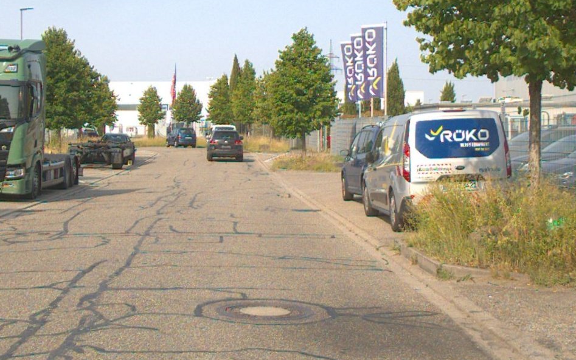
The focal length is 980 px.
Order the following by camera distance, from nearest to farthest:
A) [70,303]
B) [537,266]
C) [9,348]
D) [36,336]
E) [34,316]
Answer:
1. [9,348]
2. [36,336]
3. [34,316]
4. [70,303]
5. [537,266]

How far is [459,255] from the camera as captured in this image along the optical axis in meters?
10.6

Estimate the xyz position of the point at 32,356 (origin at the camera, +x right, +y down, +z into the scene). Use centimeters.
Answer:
(-176, 116, 676)

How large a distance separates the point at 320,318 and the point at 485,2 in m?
5.22

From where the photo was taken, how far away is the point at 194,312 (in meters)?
8.34

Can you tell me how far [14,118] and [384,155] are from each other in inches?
448

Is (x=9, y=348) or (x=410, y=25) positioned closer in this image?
(x=9, y=348)

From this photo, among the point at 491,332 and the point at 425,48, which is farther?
the point at 425,48

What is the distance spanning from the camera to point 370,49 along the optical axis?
43.3m

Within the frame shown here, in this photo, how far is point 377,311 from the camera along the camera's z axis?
342 inches

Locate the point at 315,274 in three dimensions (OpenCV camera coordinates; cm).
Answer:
(29, 99, 1090)

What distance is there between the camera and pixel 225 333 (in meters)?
7.44

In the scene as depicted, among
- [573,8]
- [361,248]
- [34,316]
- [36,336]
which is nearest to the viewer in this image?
[36,336]

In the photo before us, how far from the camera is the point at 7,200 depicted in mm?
23600

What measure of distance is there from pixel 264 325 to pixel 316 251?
5222 millimetres

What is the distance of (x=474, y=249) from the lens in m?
10.5

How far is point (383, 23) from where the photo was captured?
140ft

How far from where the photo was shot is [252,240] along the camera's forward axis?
14184 millimetres

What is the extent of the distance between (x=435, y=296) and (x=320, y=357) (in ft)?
9.50

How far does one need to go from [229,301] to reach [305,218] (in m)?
9.67

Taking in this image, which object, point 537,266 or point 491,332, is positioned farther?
point 537,266

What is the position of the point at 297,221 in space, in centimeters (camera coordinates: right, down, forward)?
(16, 71, 1759)

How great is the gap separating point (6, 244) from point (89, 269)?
3.47 metres
